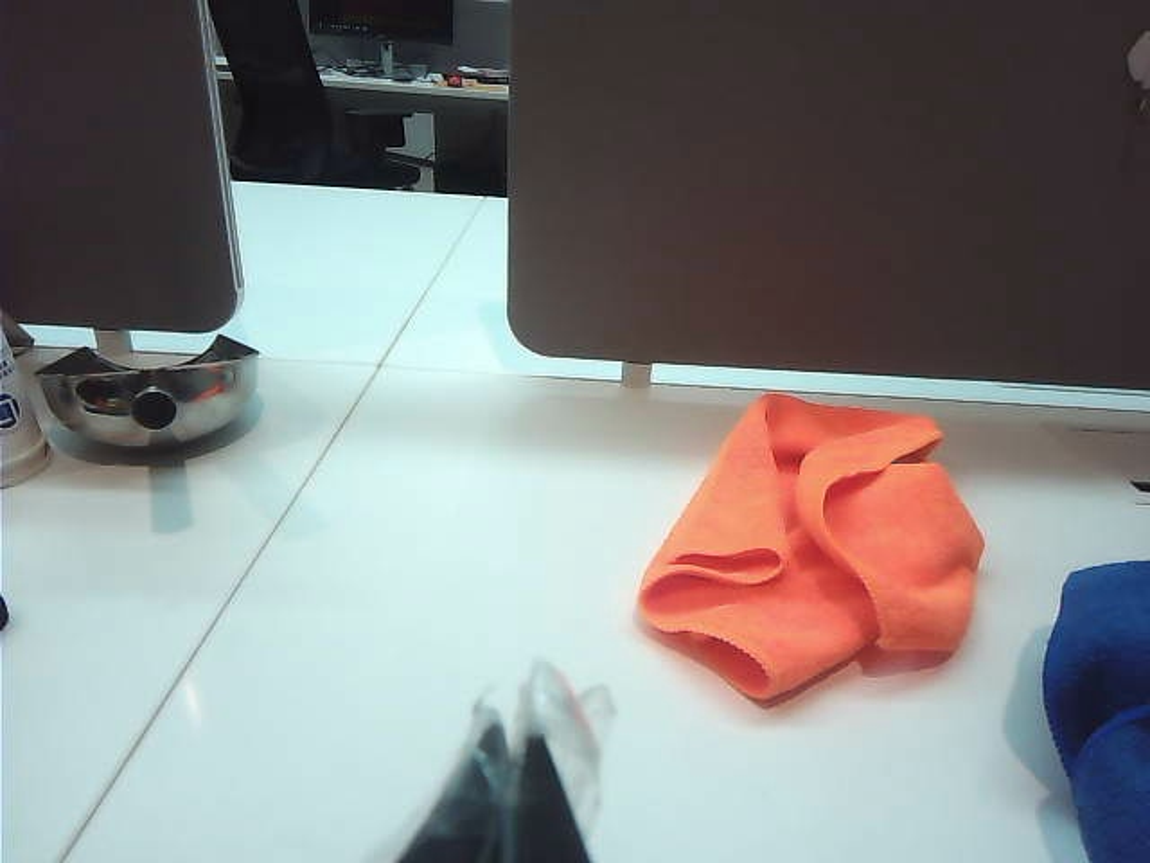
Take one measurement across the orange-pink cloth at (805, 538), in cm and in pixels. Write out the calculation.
Real size ≈ 16.3 cm
Opposite edges: (704, 476), (963, 635)
Apparent size = √((963 − 704)² + (635 − 476)²) = 304 px
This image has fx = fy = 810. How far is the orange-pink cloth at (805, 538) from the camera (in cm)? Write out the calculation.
Depth = focal length × real size ÷ apparent size = 810 × 16.3 ÷ 304 = 43.4 cm
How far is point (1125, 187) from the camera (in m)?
0.565
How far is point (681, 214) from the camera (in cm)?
57.3
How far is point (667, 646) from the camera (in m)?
0.368
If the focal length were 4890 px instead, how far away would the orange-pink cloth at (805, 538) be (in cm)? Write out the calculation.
Depth = focal length × real size ÷ apparent size = 4890 × 16.3 ÷ 304 = 262.2 cm
